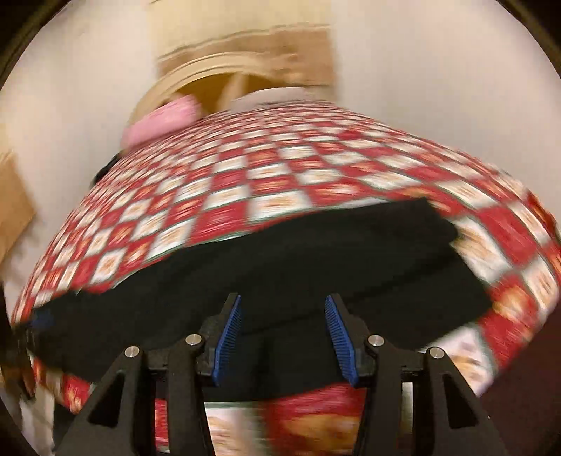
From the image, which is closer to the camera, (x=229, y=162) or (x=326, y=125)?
(x=229, y=162)

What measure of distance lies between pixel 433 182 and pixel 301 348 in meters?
0.324

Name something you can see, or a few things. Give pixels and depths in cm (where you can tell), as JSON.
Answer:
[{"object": "beige curtain", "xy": [245, 39]}, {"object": "quilt", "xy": [280, 182], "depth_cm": 41.1}, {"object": "pants", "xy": [298, 259], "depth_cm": 20.1}]

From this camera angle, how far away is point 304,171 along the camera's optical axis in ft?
1.460

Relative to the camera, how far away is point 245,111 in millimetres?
1289

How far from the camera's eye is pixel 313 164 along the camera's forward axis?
480mm

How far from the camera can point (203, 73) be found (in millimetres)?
1269

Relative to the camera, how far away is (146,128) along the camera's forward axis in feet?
3.831

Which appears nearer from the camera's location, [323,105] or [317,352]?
[317,352]

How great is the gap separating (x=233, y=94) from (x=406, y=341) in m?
1.908

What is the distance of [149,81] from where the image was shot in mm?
1213

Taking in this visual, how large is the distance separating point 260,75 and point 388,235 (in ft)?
5.933

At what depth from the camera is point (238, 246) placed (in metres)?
0.242

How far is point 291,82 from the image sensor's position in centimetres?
141.6

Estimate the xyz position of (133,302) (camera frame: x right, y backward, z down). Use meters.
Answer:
(-0.194, -0.222, 0.080)

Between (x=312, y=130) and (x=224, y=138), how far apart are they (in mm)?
362

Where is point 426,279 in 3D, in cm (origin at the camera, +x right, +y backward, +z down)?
(12.5, -15.5, 3.3)

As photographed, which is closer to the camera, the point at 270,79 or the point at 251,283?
the point at 251,283
